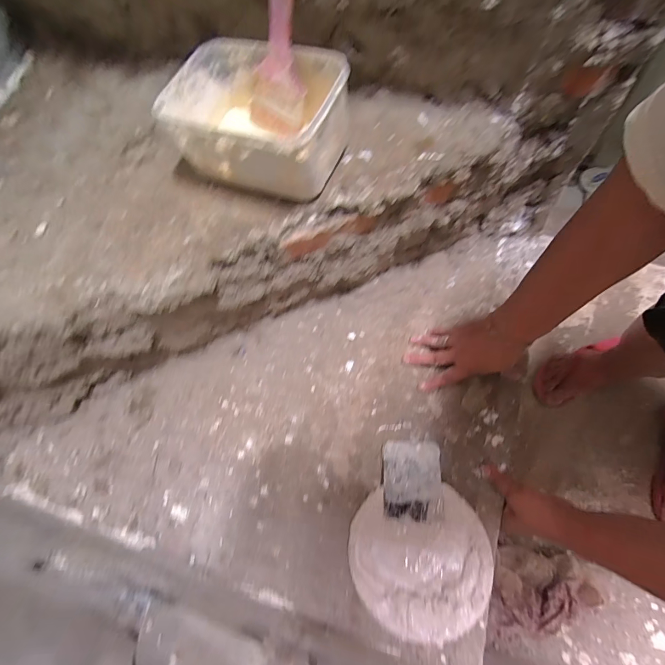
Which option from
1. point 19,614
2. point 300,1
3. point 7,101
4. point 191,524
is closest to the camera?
point 19,614

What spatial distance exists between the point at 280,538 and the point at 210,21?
2.206 ft

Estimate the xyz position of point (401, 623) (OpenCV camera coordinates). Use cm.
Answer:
(8.0, 33.8, 39.3)

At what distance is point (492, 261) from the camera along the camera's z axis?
599 millimetres

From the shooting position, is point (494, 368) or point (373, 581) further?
point (494, 368)

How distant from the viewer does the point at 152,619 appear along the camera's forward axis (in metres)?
0.301

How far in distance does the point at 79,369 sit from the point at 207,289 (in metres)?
0.214

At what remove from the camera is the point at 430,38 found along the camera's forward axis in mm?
400

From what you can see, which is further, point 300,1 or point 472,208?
point 472,208

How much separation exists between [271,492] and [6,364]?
35.0 centimetres

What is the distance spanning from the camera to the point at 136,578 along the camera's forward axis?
35.5cm

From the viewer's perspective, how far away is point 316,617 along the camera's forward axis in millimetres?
416

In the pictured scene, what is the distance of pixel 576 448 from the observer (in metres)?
0.688

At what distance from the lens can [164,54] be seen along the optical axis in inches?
20.44

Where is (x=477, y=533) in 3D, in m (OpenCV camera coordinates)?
(0.185, 0.256, 0.429)

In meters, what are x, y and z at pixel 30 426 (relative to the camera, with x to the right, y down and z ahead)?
(-0.427, 0.135, 0.503)

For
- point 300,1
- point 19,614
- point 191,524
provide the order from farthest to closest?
point 191,524, point 300,1, point 19,614

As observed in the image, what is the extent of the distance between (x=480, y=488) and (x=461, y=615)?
146mm

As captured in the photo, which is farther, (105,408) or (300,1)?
(105,408)

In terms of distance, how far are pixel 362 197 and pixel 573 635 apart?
0.764m

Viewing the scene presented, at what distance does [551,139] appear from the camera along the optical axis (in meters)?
0.460

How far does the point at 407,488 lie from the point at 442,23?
1.815 feet

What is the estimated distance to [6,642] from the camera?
0.782 feet
